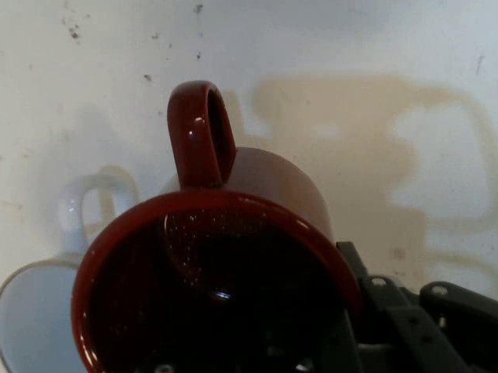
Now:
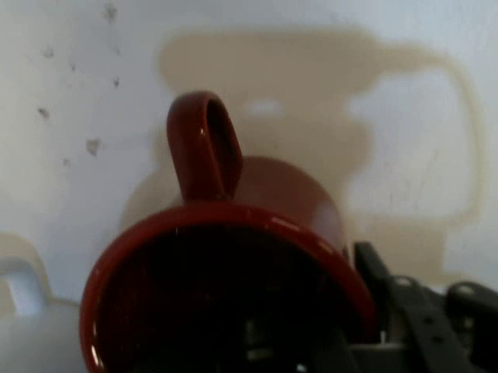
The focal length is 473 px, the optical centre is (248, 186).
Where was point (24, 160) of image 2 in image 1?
[131, 111]
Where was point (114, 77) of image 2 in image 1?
[197, 52]
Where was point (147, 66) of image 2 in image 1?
[220, 45]
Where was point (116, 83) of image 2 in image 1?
[198, 56]
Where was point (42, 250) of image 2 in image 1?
[137, 179]
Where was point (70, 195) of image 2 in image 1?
[160, 138]
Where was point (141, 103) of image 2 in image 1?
[214, 71]
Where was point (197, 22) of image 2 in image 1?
[256, 14]
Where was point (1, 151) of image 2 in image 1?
[117, 104]
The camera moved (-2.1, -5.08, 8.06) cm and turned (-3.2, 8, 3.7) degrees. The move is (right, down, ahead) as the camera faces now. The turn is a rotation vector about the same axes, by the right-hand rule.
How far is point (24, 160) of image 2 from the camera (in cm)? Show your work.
Match in image 1: (131, 111)
Lens distortion: small
Corrected for the turn = (131, 111) rotated by (3.2, -8, -3.7) degrees = (50, 90)
Disparity in y = 90 - 160 = -70 px
Pixels from centre = 90 - 186 = -96 px
Depth = (focal length × move down - pixels from centre × move ahead) / disparity = (473 × (-5.08) - (-96) × 8.06) / (-70) = (-2402.84 - (-773.76)) / (-70) = -1629.08 / (-70) = 23.3 cm
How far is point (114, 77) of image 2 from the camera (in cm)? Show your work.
Match in image 1: (197, 52)
Lens distortion: small
Corrected for the turn = (197, 52) rotated by (3.2, -8, -3.7) degrees = (117, 25)
Disparity in y = 25 - 77 = -52 px
Pixels from centre = 25 - 186 = -161 px
Depth = (focal length × move down - pixels from centre × move ahead) / disparity = (473 × (-5.08) - (-161) × 8.06) / (-52) = (-2402.84 - (-1297.66)) / (-52) = -1105.18 / (-52) = 21.3 cm
